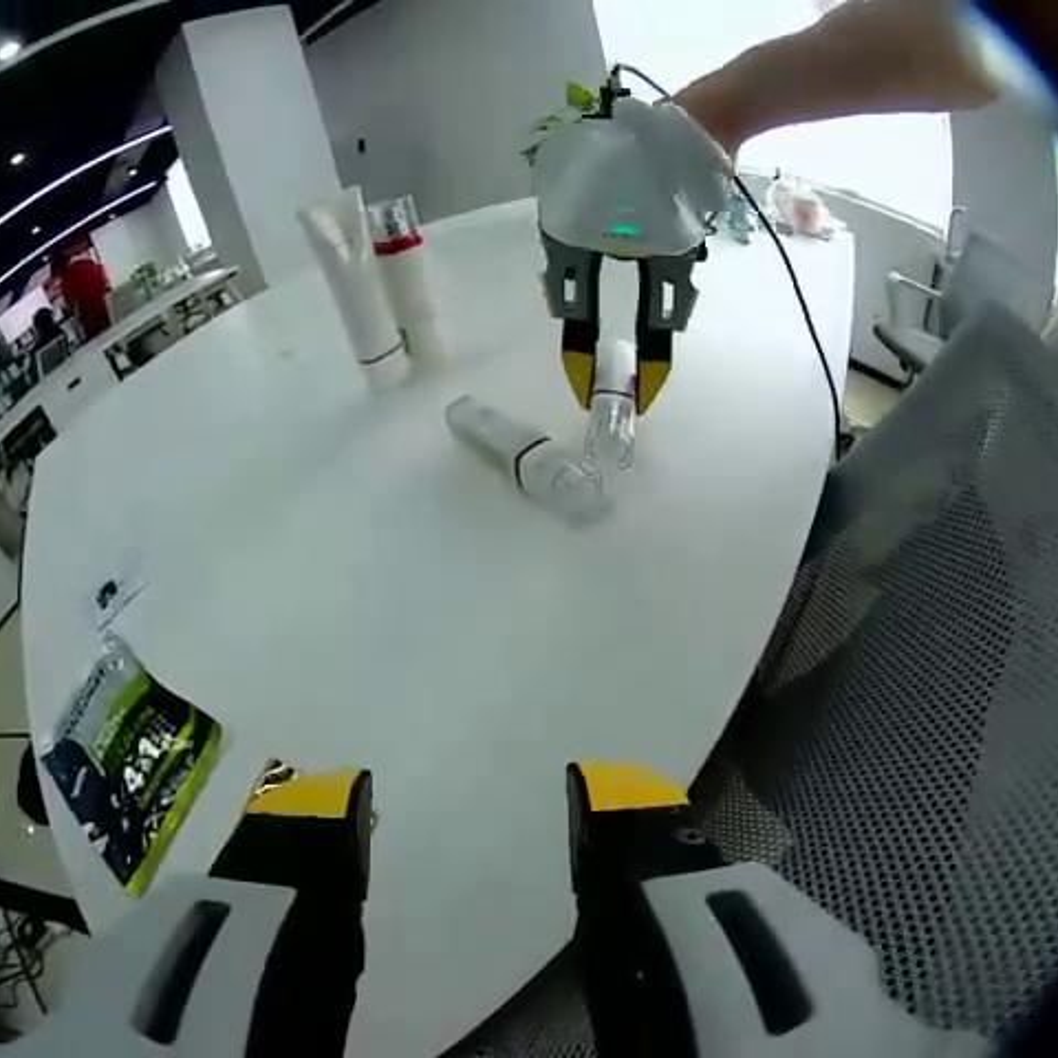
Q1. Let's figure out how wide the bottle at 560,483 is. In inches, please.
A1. About 1.3 in, judging by the image.

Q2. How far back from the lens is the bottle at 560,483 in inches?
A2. 9.7 in.

